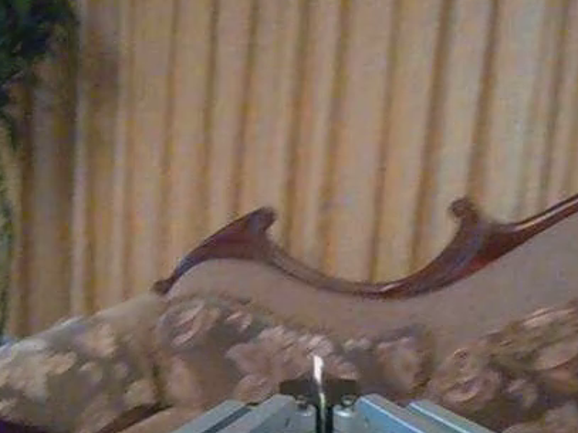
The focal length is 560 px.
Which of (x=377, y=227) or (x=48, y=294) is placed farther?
(x=48, y=294)

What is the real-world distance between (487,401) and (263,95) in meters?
1.424

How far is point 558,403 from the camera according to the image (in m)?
1.116

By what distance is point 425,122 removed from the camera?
1978 millimetres

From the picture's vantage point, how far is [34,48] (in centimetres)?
195.9

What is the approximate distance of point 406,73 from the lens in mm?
1988

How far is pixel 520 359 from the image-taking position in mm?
1173

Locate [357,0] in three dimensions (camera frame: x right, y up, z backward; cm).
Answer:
(24.2, 76.1, -202.8)

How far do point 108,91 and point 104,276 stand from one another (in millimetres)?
795

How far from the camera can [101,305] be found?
8.113ft

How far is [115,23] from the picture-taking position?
2.353 metres

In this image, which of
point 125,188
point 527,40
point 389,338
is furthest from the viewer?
point 125,188

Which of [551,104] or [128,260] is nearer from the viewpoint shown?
[551,104]

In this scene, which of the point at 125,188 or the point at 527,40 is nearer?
the point at 527,40

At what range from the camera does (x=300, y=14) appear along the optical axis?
6.879 ft

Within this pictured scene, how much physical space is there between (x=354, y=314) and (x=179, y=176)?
3.759 ft

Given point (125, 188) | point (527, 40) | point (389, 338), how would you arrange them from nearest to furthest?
point (389, 338) < point (527, 40) < point (125, 188)

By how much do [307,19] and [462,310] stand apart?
1227 mm

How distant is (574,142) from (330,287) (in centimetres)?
98.5

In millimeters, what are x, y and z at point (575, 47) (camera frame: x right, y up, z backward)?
(929, 545, -1834)

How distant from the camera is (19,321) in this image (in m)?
2.617

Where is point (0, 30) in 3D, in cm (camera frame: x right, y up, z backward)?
(-88.3, 56.8, -174.2)

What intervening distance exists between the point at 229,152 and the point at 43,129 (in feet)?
2.928
